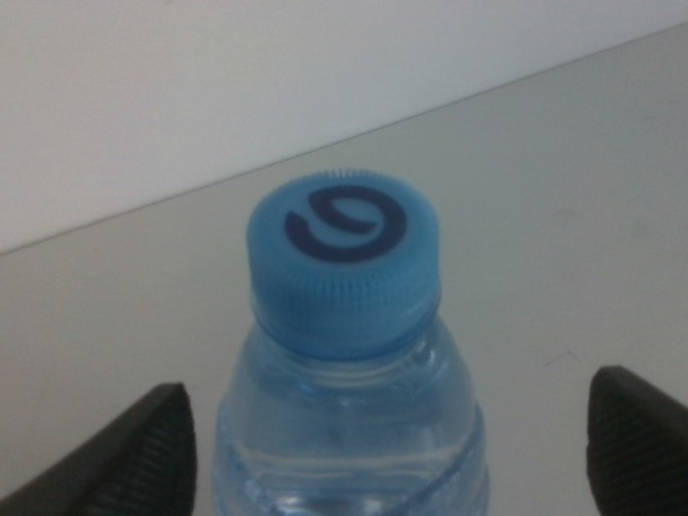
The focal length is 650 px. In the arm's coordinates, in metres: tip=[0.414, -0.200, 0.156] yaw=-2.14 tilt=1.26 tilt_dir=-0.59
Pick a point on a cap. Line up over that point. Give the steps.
Cap: at (343, 258)
Where the gripper would land: below the image
Gap right in the image ≈ -0.012 m
Gap up in the image ≈ 0.201 m
Image right, in the arm's axes = (cos(yaw), sin(yaw)) = (cos(-2.14), sin(-2.14)) = (-0.539, -0.842)
Image up, in the arm's axes = (-sin(yaw), cos(yaw)) = (0.842, -0.539)
Move = gap right × image right + gap up × image up = -0.012 × (-0.539, -0.842) + 0.201 × (0.842, -0.539) = (0.176, -0.098) m
Target = tip + move = (0.414, -0.200) + (0.176, -0.098) = (0.590, -0.298) m
Length of the move = √(0.176² + (-0.098)²) = 0.201 m
Lined up before the move (within 0.02 m)? 0.201 ≥ 0.02, so no
